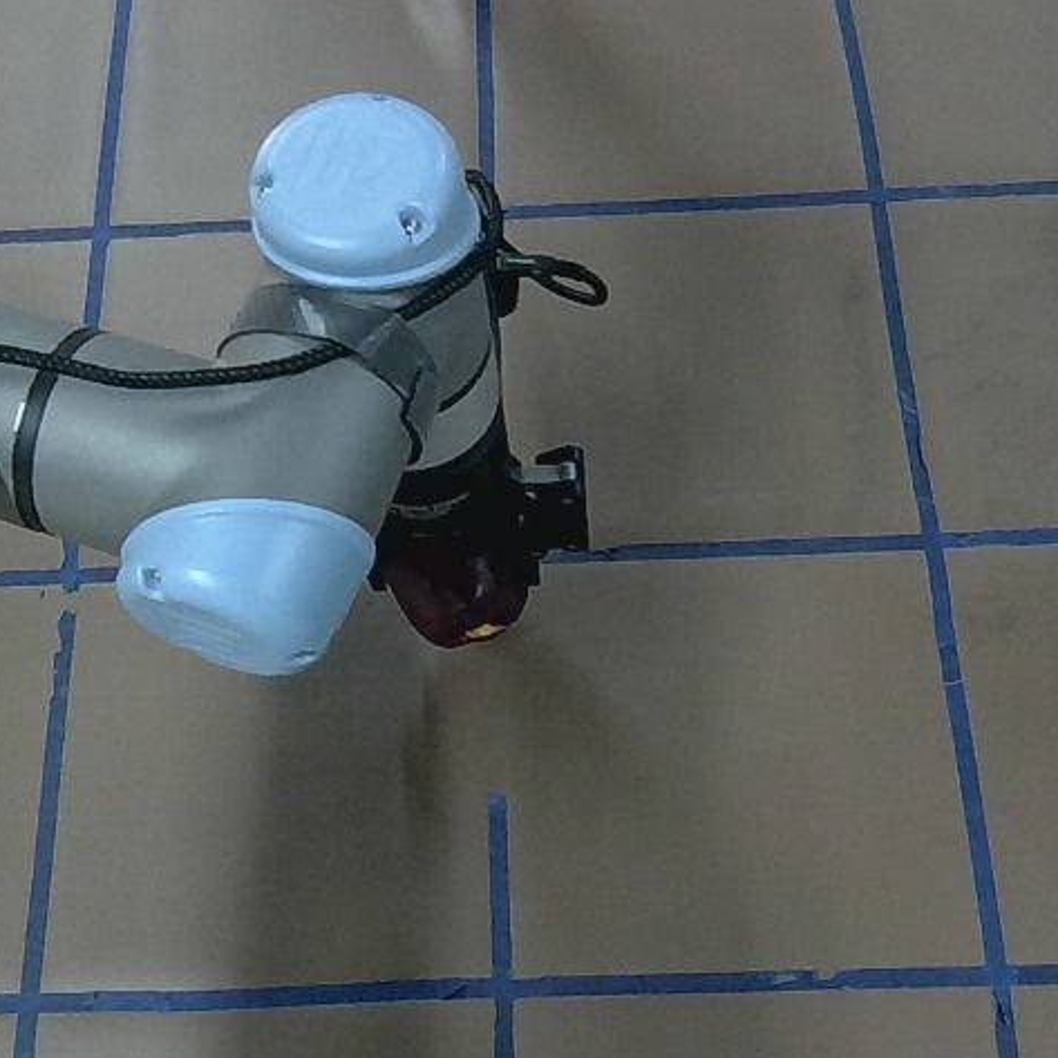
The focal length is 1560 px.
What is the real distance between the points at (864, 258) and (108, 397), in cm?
58.1
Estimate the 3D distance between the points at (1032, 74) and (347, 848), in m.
0.656
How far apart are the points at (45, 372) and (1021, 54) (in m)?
0.751
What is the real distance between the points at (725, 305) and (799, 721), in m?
0.267
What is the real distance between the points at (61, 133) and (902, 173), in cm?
54.4
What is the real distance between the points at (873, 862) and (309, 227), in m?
0.465
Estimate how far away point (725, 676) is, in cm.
84.5
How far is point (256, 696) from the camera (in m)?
0.860
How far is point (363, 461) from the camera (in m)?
0.521
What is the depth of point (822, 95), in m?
1.002
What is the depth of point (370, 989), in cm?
79.0
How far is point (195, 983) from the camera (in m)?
0.797
